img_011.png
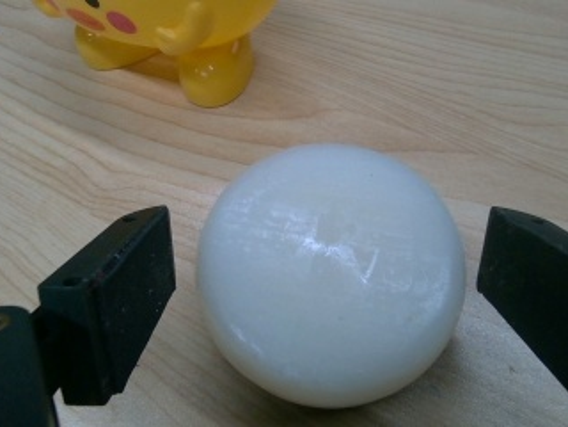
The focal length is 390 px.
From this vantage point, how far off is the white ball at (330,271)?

~8.6 cm

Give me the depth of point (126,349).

~7.2 cm

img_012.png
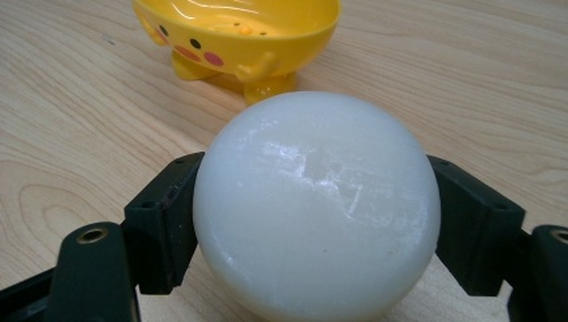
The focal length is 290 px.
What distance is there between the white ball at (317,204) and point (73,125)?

~17.7 cm

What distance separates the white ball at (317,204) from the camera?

~6.8 cm

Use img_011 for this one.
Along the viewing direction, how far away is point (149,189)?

~14.6 cm

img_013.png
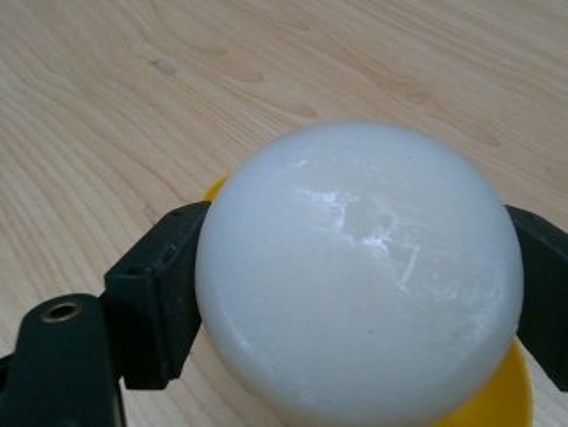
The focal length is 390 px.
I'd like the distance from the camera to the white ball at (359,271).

~6.8 cm

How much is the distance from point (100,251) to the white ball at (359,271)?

~17.2 cm

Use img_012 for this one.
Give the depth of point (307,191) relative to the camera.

~6.9 cm

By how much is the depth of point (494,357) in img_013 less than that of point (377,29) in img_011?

12.2 cm

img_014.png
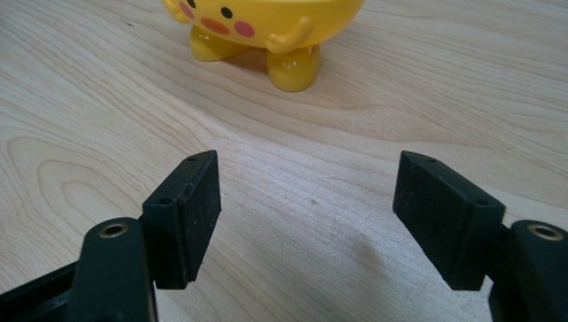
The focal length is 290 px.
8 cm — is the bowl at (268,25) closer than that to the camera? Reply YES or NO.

NO

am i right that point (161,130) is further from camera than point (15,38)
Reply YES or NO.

NO

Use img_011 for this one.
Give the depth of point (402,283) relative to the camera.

~8.4 cm

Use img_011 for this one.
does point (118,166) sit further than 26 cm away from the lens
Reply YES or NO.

NO

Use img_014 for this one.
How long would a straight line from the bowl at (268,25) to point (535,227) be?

~11.8 cm

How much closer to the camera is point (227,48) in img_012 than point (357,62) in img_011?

4.1 cm

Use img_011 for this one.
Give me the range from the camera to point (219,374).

~11.1 cm

